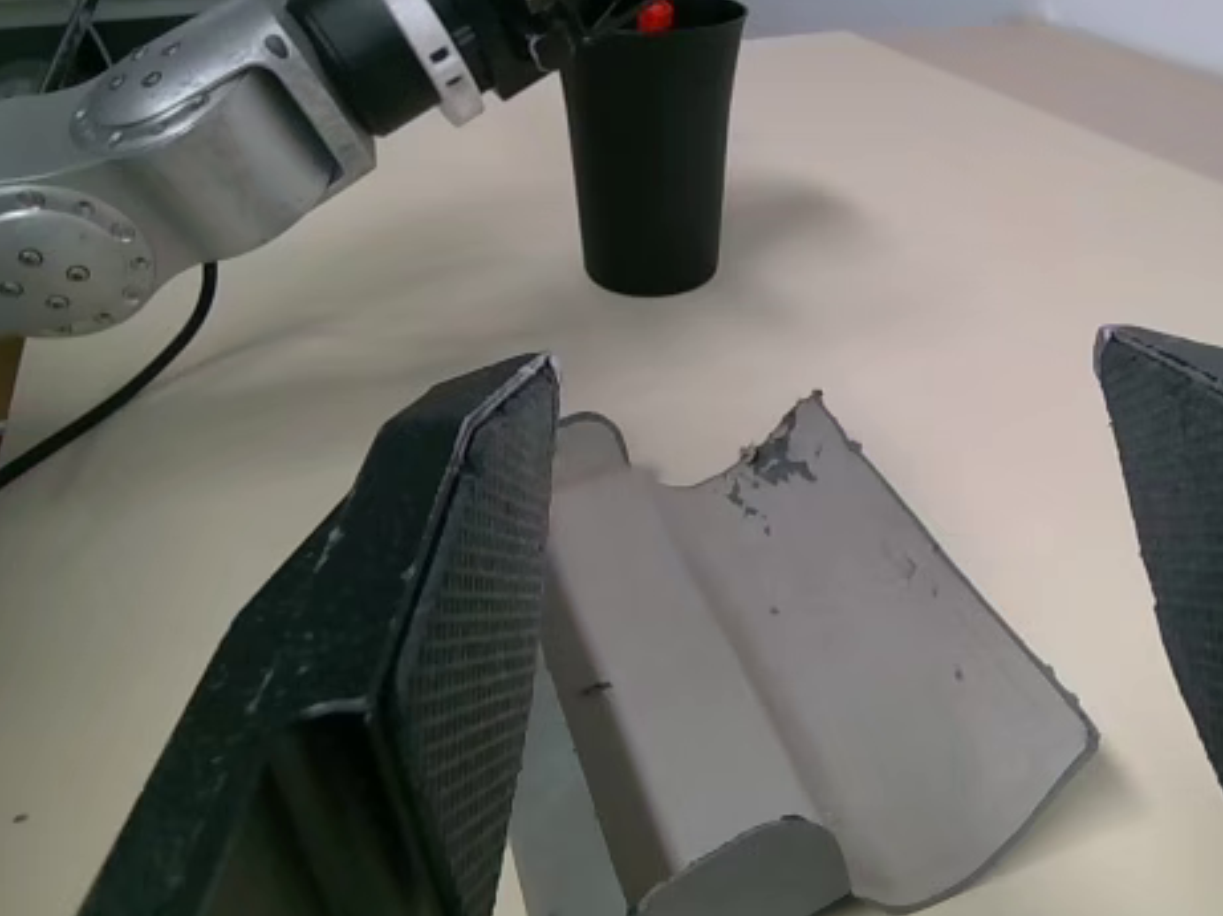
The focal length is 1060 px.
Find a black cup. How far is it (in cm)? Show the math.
Location: (651, 157)
Edge pixels: (572, 133), (725, 151)
Span in the image = sqrt((725 - 572)^2 + (151 - 133)^2) = 154 px
True span ≈ 6.2 cm
Depth = focal length * true span / span in the image = 1060 * 6.2 / 154 = 42.7 cm
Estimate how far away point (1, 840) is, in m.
0.221
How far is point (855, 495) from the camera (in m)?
0.302
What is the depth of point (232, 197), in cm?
29.4
